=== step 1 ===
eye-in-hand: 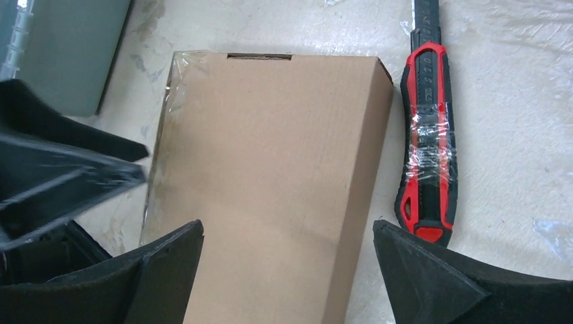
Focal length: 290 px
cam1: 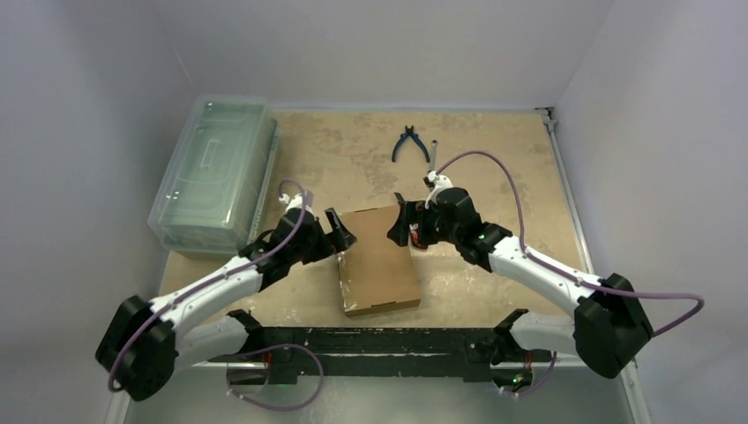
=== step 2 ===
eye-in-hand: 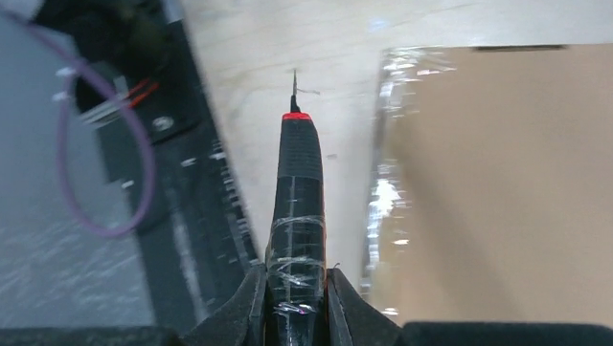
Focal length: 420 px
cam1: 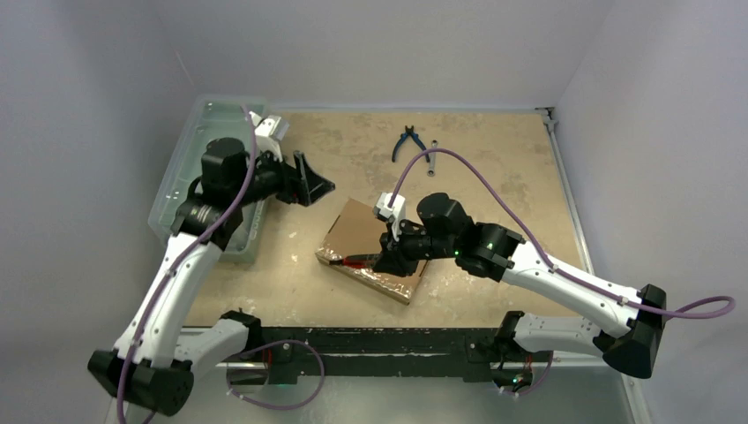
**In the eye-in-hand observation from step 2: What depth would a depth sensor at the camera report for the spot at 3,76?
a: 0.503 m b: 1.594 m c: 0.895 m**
a

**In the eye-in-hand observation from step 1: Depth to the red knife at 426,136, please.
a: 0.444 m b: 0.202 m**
b

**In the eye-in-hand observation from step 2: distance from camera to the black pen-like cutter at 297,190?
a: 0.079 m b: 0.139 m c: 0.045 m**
b

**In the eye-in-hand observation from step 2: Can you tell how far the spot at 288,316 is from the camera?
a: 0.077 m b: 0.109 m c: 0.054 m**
b

